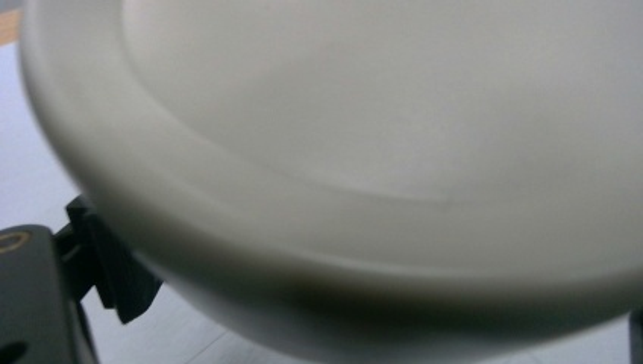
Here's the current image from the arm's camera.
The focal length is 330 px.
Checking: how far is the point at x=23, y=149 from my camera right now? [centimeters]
20.5cm

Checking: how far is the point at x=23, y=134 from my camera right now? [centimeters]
21.2cm

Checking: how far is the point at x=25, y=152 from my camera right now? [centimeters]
20.4cm

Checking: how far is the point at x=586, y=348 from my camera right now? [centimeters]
15.0cm

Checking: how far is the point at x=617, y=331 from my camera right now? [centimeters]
15.6cm

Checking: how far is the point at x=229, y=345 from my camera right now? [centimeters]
14.9cm

